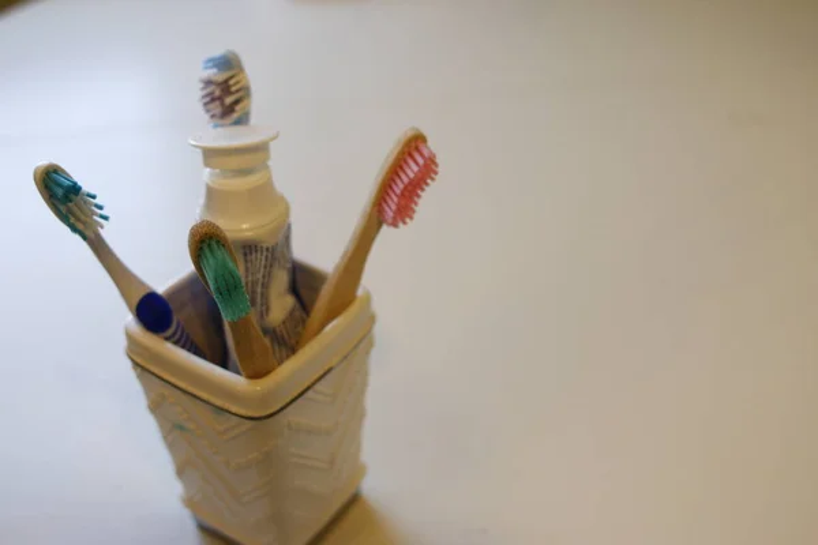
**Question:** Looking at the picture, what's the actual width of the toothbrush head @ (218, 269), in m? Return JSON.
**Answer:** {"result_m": 0.012}

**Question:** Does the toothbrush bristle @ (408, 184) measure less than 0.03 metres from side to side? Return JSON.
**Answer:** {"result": true}

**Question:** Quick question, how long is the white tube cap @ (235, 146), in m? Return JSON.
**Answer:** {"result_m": 0.028}

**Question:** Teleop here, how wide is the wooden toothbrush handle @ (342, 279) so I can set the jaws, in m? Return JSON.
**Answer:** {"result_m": 0.011}

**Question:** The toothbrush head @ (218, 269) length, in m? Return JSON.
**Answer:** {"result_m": 0.031}

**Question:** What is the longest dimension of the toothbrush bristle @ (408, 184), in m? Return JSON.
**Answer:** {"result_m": 0.030}

